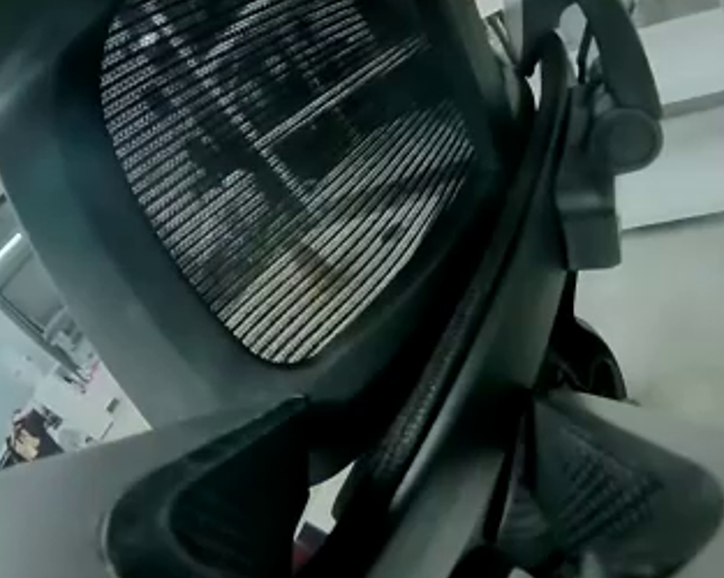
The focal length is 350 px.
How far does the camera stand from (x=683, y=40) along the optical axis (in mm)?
691

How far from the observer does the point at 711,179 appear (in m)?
0.810

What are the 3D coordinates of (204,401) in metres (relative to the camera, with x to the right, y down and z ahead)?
(-0.054, 0.040, 0.118)

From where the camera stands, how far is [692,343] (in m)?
0.781

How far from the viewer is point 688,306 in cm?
83.5

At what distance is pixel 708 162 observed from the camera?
2.732 feet

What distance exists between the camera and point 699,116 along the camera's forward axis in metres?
0.917

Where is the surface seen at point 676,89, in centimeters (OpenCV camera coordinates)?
(88.3, -53.8, 64.1)

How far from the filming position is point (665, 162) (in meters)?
0.982

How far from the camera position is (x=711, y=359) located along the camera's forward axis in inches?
28.24

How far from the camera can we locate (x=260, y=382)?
0.387 feet
